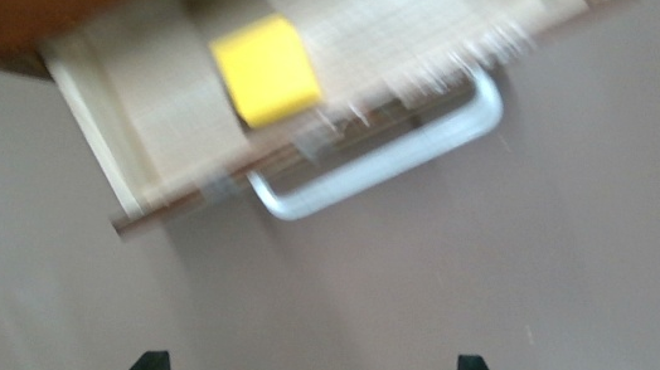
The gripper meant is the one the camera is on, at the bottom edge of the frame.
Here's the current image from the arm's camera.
1. How far ahead along the tool axis is the block near (268, 71) from the TCP in centimeters?
~14.3 cm
2. wrist cam: the block near (268, 71) above or below the jaws' center line, how far
Answer in centimeters.
11.5 cm up
3. How much lateral travel brings the tool tip in line with the block near (268, 71) in centimeters?
3.7 cm to the left
